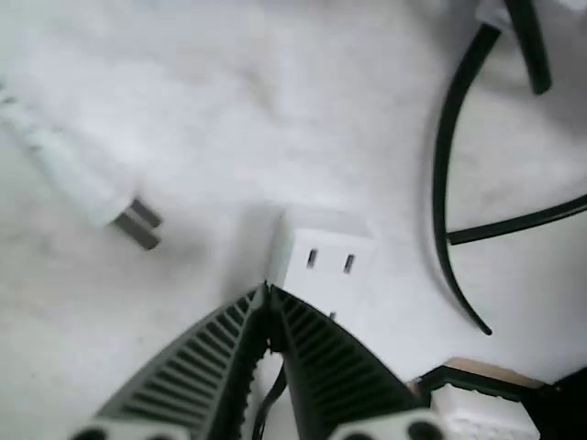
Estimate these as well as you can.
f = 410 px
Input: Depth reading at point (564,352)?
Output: Approximately 8 in.
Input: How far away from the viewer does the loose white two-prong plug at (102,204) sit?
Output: Approximately 5 in.
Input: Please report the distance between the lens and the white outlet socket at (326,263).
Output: Approximately 6 in.
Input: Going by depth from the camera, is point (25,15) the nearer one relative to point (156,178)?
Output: Yes.
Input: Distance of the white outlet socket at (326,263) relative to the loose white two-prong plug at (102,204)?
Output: Approximately 3 in.
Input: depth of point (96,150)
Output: Approximately 5 in.
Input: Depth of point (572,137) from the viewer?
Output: Approximately 5 in.
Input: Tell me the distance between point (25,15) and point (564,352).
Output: Approximately 10 in.
